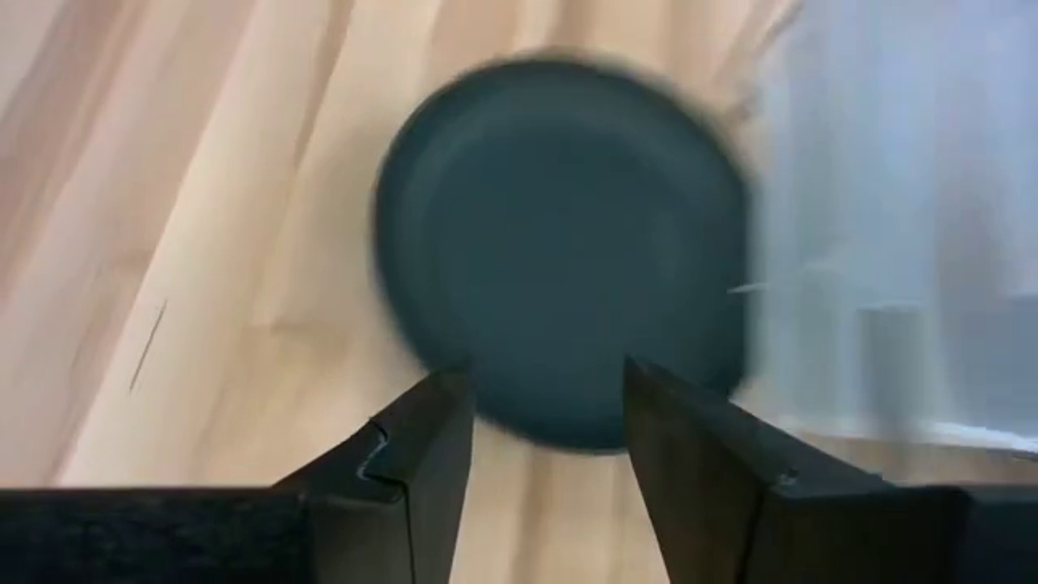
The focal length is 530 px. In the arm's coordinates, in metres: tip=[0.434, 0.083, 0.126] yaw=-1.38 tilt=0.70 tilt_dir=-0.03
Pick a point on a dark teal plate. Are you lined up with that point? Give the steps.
Dark teal plate: at (560, 208)
Going straight down, the gripper lands at: (486, 424)
Offset right in the image ~ 0.036 m
Offset up in the image ~ 0.108 m
Image right, in the arm's axes = (cos(yaw), sin(yaw)) = (cos(-1.38), sin(-1.38)) = (0.190, -0.982)
Image up, in the arm's axes = (-sin(yaw), cos(yaw)) = (0.982, 0.190)
Move = offset right * image right + offset up * image up = 0.036 * (0.190, -0.982) + 0.108 * (0.982, 0.190) = (0.113, -0.015) m
Goal = tip + move = (0.434, 0.083) + (0.113, -0.015) = (0.547, 0.068) m
Distance to move = sqrt(0.113**2 + (-0.015)**2) = 0.114 m
Lined up (within 0.02 m)? 0.114 >= 0.02, so no
